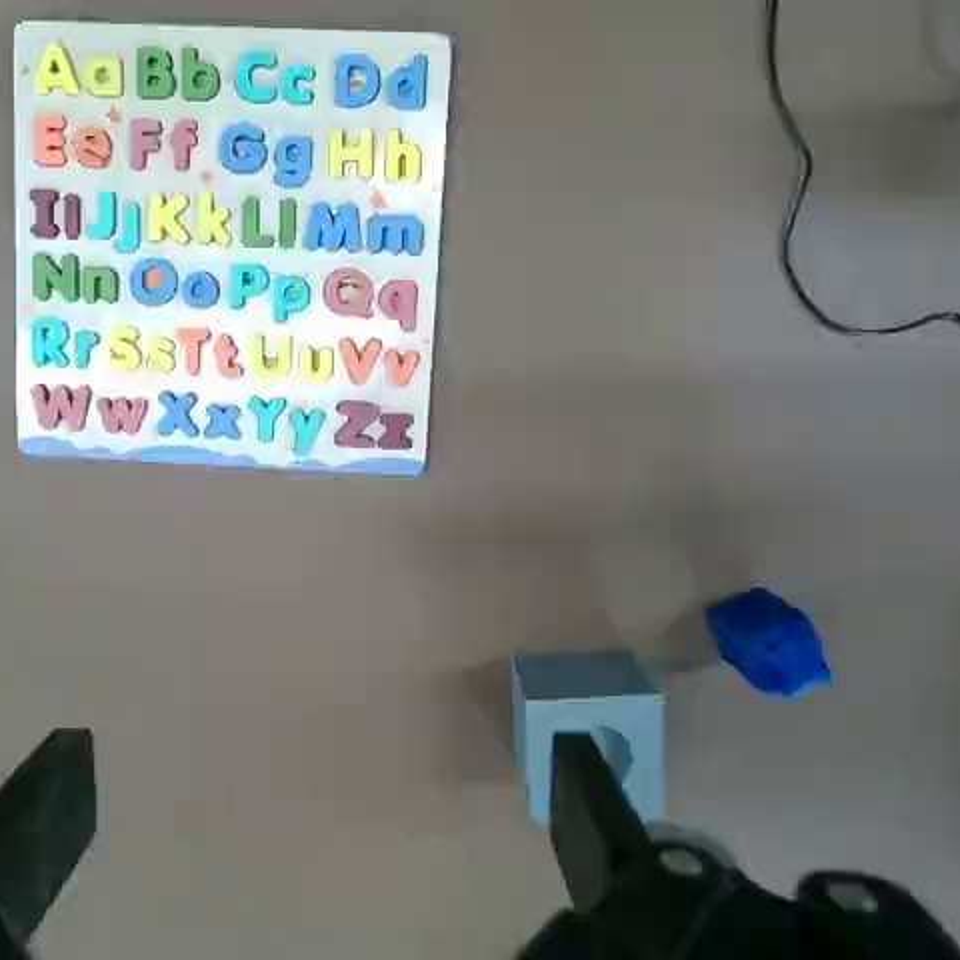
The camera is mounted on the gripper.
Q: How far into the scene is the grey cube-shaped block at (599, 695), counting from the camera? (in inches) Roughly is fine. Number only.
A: 20
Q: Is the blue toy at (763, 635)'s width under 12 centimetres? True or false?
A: True
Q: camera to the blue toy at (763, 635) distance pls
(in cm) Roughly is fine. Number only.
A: 52
